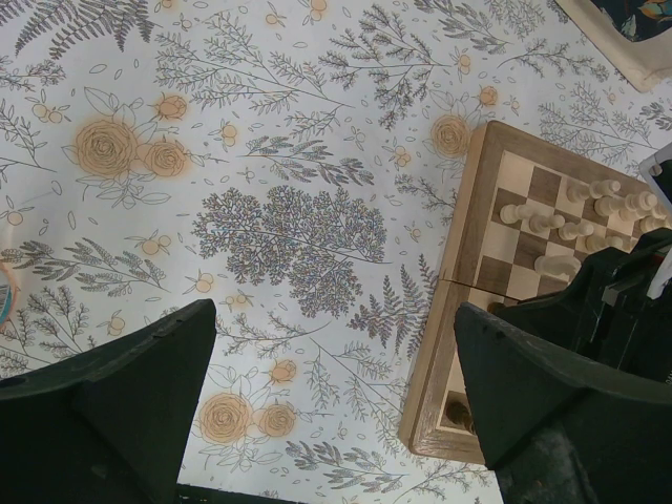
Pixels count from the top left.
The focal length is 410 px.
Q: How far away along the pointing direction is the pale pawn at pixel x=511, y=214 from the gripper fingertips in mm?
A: About 170 mm
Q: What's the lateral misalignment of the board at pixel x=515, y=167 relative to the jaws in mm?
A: Right 155 mm
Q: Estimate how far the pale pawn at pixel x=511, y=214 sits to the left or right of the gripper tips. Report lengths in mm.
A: Right 149 mm
